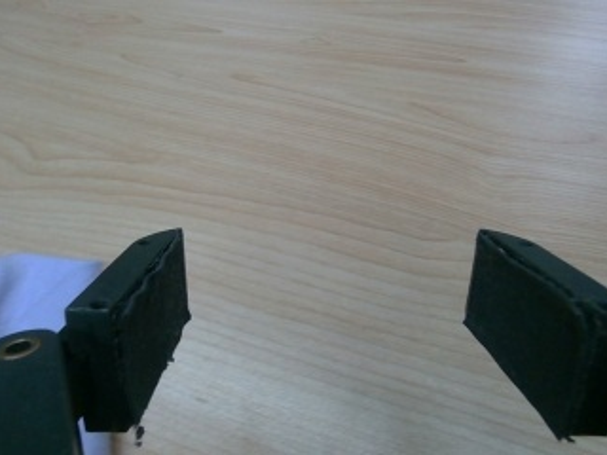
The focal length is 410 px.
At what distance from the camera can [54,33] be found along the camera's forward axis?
0.317m

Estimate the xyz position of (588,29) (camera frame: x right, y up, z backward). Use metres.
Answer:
(0.201, 0.140, -0.295)

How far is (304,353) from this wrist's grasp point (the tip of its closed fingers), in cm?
5.5

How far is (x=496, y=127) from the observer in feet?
0.748

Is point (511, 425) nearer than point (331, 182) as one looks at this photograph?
Yes

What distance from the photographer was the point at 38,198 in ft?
0.669

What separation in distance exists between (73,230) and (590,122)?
27.5 cm

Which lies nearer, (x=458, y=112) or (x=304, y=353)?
(x=304, y=353)

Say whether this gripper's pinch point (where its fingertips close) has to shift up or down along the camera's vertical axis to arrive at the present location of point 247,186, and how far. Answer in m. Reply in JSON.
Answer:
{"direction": "up", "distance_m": 0.027}

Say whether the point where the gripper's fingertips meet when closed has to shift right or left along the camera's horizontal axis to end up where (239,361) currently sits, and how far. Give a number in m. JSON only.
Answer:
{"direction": "left", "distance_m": 0.029}

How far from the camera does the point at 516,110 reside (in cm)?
23.7

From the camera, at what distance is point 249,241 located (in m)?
0.182

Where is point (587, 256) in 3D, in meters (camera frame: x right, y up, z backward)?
(0.117, -0.012, -0.173)

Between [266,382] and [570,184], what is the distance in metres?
0.168

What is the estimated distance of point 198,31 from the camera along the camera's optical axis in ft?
1.019

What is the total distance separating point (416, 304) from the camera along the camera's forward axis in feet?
0.530

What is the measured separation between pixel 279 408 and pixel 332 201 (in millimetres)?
96

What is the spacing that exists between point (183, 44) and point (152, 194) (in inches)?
6.01

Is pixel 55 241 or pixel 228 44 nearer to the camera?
pixel 55 241

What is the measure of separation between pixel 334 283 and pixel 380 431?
0.057 m

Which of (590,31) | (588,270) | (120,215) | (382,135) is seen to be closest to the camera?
(588,270)

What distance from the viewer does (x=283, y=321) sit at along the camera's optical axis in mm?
158

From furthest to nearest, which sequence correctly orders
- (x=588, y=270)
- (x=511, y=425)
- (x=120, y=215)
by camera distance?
1. (x=120, y=215)
2. (x=588, y=270)
3. (x=511, y=425)

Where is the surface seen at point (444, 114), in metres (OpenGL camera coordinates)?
(0.080, 0.064, -0.237)

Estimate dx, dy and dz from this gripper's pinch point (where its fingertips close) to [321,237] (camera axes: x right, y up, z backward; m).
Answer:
(0.002, 0.002, -0.070)

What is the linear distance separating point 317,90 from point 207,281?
146mm

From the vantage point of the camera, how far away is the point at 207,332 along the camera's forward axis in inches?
6.13
